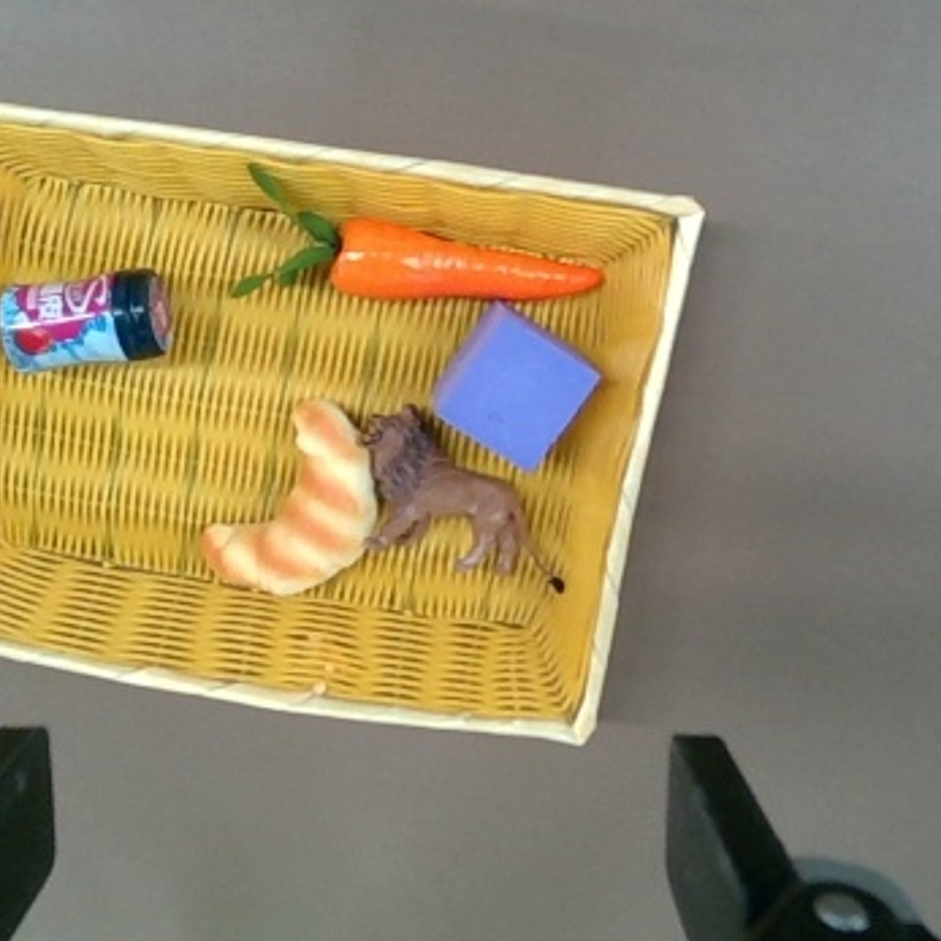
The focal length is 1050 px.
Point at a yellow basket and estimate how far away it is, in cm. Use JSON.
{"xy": [50, 500], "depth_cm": 60.6}
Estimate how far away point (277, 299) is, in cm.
58.1
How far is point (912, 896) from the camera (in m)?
0.629
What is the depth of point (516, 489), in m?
0.588
